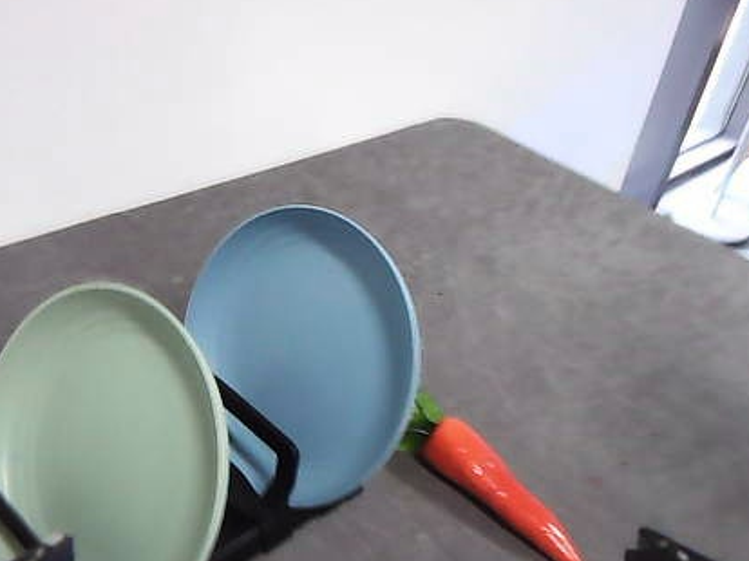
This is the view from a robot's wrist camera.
Query: Figure out the distance from the fingertips to the green plate at (107, 456). Give it in meters. A rough figure will do.
Result: approximately 0.38 metres
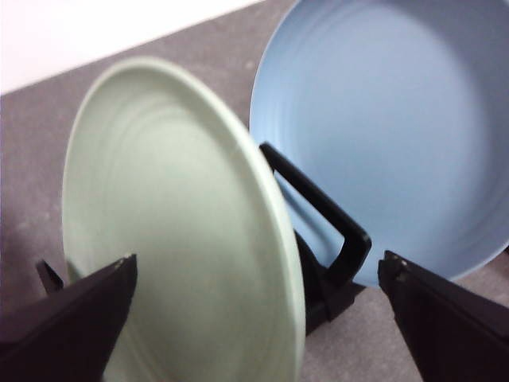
Query: Figure out the distance from the fingertips to the green plate at (174, 239). Give it in meters. A rough figure will do.
Result: approximately 0.08 metres
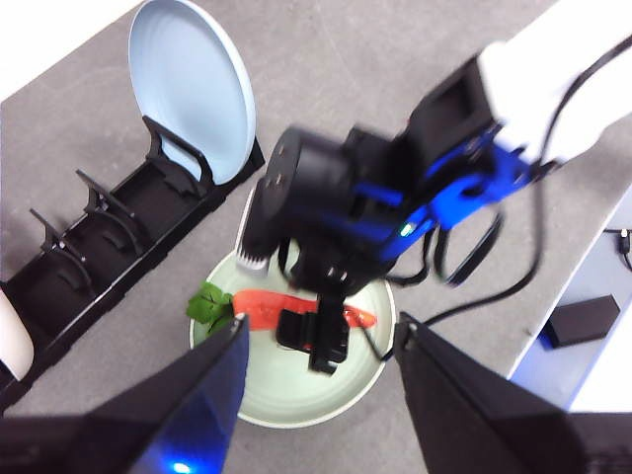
Query: Figure out the distance from the fingertips to the blue plate at (195, 88). Give it in meters. A rough figure will do.
Result: approximately 0.45 metres
